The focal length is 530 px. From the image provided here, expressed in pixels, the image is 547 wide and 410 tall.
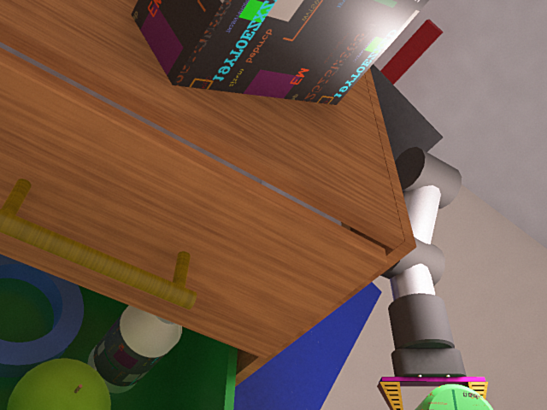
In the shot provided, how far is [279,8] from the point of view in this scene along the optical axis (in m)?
0.28

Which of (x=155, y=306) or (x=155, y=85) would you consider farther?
(x=155, y=306)

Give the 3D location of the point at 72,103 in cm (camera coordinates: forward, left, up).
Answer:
(24.9, 9.7, 4.9)

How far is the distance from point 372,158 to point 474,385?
0.42 meters

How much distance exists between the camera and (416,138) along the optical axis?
961 millimetres

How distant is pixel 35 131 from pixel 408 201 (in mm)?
614

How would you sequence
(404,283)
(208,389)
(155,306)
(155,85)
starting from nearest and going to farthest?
(155,85), (155,306), (208,389), (404,283)

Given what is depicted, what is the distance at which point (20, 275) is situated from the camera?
47.4 cm

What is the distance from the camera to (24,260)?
0.33 m

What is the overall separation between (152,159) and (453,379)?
53.3 centimetres

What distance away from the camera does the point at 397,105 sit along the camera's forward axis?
3.169 ft

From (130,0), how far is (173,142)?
0.11m

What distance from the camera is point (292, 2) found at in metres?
0.28

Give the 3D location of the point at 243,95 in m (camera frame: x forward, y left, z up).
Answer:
(0.325, 0.019, 0.068)

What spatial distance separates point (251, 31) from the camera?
0.924 ft

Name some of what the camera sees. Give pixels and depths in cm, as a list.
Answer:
- bottle (132, 348): 41.7 cm

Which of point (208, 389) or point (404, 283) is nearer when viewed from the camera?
point (208, 389)

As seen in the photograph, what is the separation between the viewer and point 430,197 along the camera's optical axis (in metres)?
0.78
